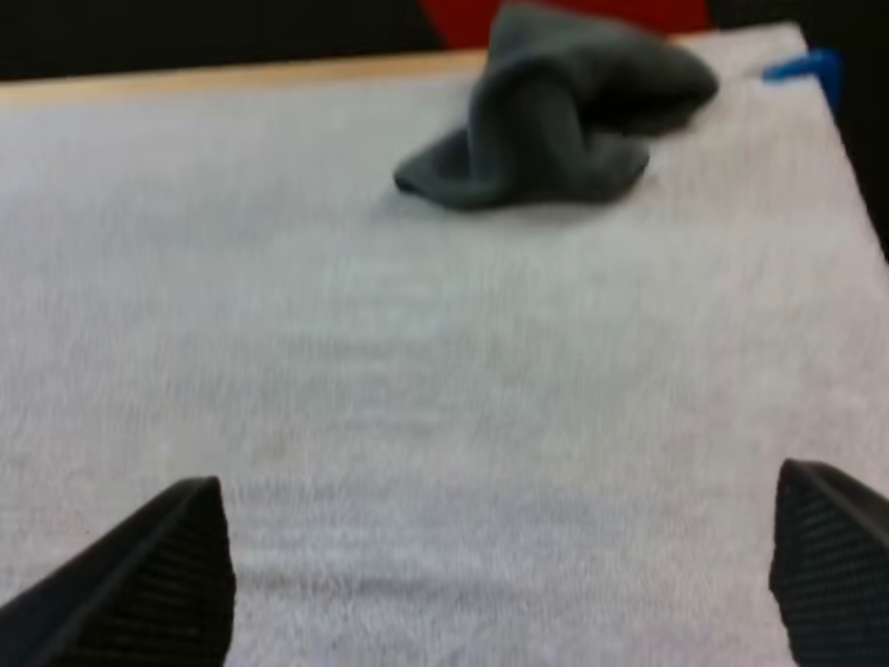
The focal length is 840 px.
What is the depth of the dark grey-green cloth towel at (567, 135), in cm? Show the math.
True span ≈ 11.3 cm
Opposite edges: (481, 78), (635, 180)
Span in the image = sqrt((635 - 481)^2 + (180 - 78)^2) = 185 px
Depth = focal length * true span / span in the image = 840 * 11.3 / 185 = 51.3 cm
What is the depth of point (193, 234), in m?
0.563
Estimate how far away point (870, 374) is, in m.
0.409
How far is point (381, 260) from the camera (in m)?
0.519
